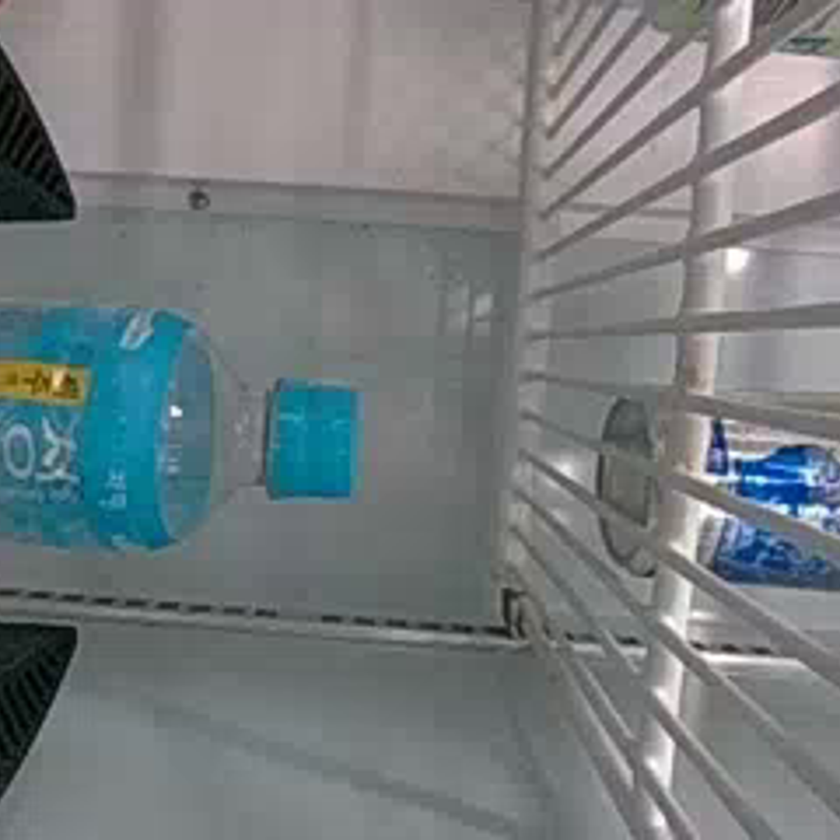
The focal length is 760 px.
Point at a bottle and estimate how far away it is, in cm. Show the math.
Pixel: (61, 428)
Endpoints: (27, 542), (42, 304)
Span in the image = sqrt((42 - 27)^2 + (542 - 304)^2) = 238 px
Actual span ≈ 5.9 cm
Distance from the camera = focal length * actual span / span in the image = 760 * 5.9 / 238 = 18.8 cm
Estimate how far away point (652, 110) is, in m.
0.318
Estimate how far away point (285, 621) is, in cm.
31.7
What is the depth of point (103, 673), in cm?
26.9
